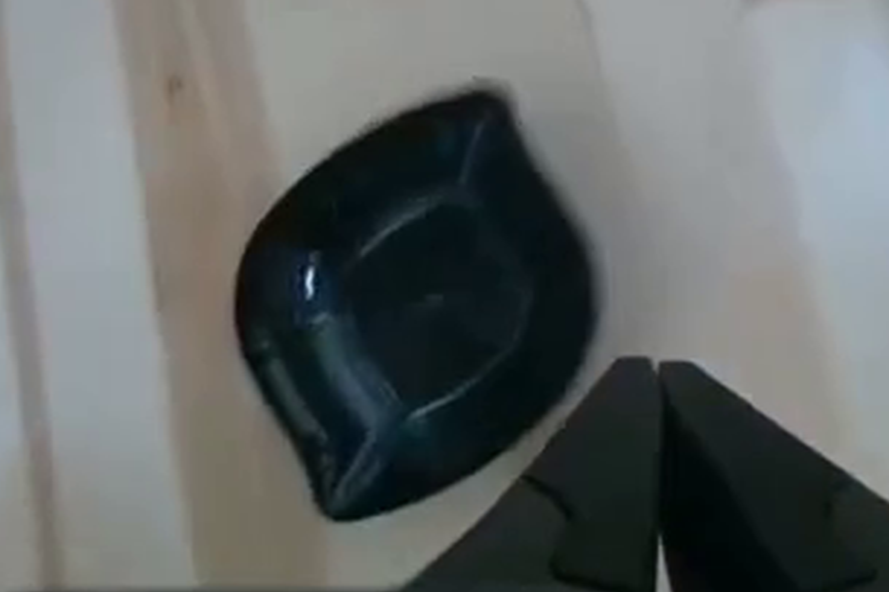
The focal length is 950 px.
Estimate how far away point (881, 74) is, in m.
0.255
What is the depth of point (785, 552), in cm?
6.4
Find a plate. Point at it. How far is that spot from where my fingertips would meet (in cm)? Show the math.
Where the fingertips would meet: at (660, 407), depth ≈ 10.9 cm
Plate: at (415, 304), depth ≈ 23.3 cm
Forward = object depth - fingertip depth = 23.3 - 10.9 = 12.4 cm
Right of the fingertips ≈ -4.8 cm
Down from the fingertips ≈ -0.4 cm
Straight-line distance = √(forward² + right² + down²) = √(12.4² + (-4.8)² + (-0.4)²) = 13.3 cm
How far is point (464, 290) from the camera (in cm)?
23.2
